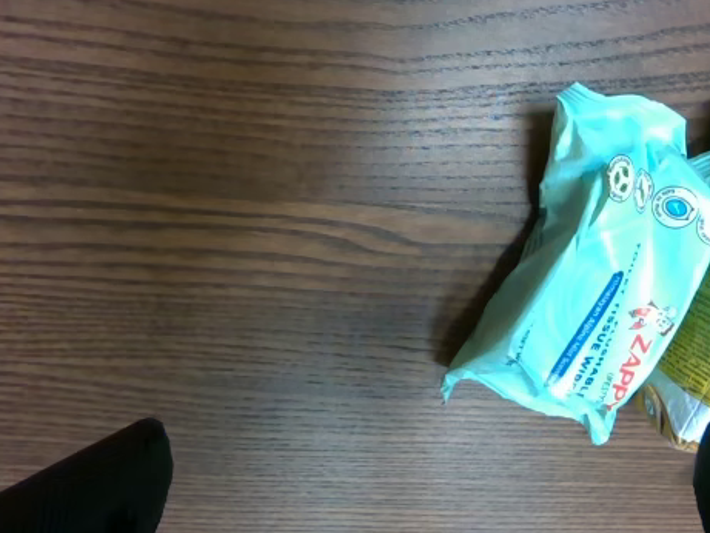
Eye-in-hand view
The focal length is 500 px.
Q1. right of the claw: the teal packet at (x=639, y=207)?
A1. Yes

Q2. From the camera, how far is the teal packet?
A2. Roughly 0.160 m from the viewpoint.

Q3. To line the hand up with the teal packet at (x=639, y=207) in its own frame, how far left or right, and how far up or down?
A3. Go 0.070 m right and 0.020 m up.

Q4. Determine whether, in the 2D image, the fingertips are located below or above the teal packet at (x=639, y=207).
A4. In the 2D image, the fingertips are below the teal packet at (x=639, y=207).

